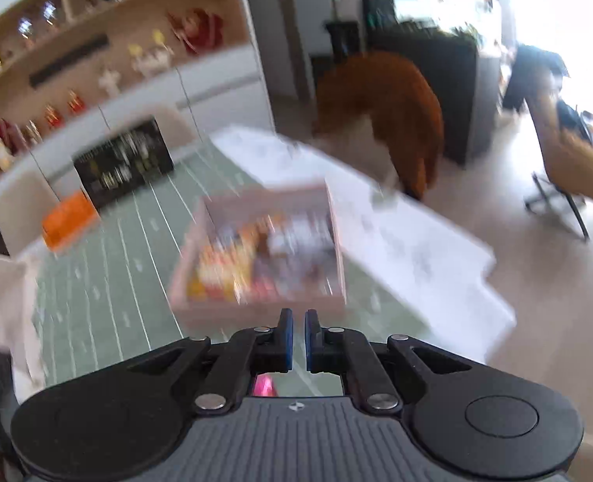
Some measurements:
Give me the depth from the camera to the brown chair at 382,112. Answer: Around 0.887 m.
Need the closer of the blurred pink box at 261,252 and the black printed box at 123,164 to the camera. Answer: The blurred pink box.
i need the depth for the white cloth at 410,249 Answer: Around 0.389 m.
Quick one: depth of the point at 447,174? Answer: Around 1.816 m.
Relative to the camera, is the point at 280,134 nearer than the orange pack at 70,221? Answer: No.
